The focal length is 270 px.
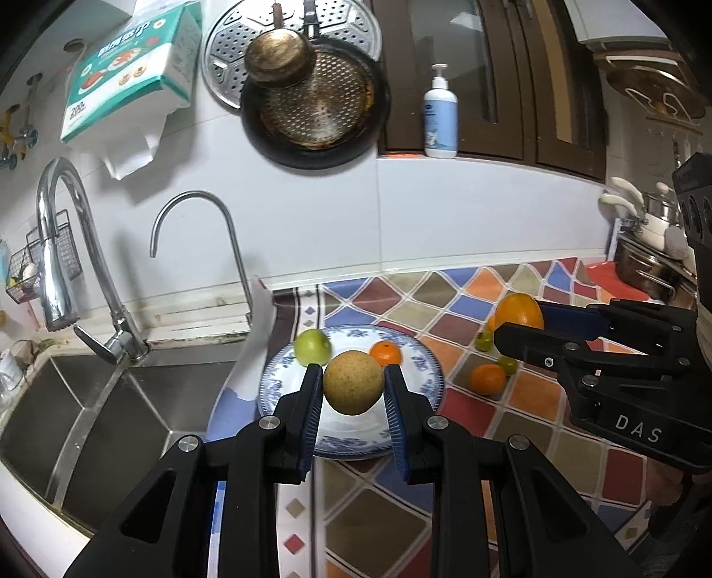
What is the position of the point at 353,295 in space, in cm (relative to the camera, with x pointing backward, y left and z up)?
(-47.8, -0.1, 1.2)

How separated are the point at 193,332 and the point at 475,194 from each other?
0.59 meters

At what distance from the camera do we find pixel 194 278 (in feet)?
1.49

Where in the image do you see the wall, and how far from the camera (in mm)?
[311,215], 434 mm

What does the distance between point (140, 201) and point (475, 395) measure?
2.005ft

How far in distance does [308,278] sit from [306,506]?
1.222 feet

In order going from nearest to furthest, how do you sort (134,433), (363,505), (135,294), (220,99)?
(363,505) < (134,433) < (220,99) < (135,294)

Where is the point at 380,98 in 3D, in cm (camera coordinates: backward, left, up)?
(-32.5, -4.1, 30.4)

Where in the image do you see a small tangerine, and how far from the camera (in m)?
(385, 352), 0.321 m

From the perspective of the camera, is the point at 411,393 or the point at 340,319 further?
the point at 340,319

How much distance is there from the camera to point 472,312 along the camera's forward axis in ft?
1.43

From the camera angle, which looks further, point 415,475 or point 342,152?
point 342,152

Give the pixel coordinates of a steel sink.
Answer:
(89, 400)

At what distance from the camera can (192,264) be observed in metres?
0.44

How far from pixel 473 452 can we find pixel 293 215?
43.2 cm

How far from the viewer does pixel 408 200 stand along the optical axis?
17.41 inches

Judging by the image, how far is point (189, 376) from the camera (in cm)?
37.1

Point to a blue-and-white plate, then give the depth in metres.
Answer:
[425, 371], 0.317 metres

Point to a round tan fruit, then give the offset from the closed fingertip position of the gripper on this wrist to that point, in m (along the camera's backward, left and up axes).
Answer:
[353, 389], offset (0.023, 0.000, -0.001)

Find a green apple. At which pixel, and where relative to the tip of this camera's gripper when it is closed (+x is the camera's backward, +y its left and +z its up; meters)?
(313, 347), offset (-0.199, 0.049, -0.021)

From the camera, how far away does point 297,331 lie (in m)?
0.43

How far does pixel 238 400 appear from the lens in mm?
299

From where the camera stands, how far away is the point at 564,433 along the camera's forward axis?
0.21m
